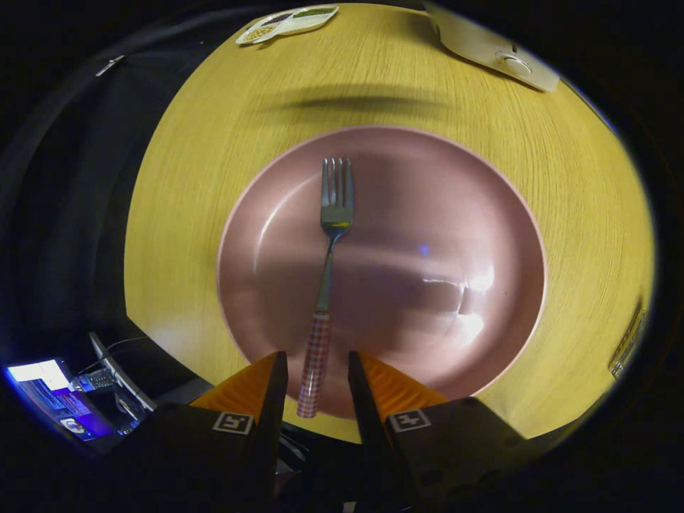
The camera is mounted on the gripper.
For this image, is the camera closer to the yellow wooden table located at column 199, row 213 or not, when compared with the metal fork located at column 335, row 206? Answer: no
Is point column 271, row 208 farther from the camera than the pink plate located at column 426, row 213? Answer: yes
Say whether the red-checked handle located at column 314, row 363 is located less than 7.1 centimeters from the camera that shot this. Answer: no
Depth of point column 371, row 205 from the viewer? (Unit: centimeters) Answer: 15.2 centimeters
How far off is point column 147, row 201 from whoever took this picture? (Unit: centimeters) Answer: 23.9 centimeters
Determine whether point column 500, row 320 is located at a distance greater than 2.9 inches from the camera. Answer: yes
